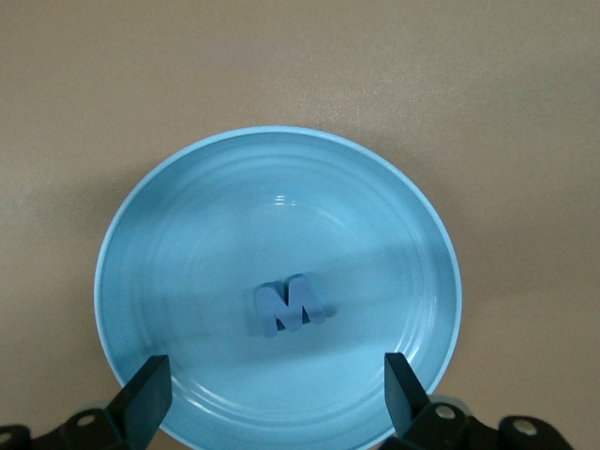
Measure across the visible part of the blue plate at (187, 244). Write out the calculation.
Physical size ≈ 19.3 cm
Edges: (94, 288), (461, 288)
Size in pixels = 461 - 94 = 367 px
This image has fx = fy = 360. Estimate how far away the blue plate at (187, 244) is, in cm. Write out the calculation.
Depth = focal length * physical size / size in pixels = 360 * 19.3 / 367 = 18.9 cm
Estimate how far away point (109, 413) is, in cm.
11.2
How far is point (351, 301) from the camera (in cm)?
21.3
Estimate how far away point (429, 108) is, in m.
0.197
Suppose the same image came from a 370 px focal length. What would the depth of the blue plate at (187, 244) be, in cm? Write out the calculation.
Depth = focal length * physical size / size in pixels = 370 * 19.3 / 367 = 19.5 cm
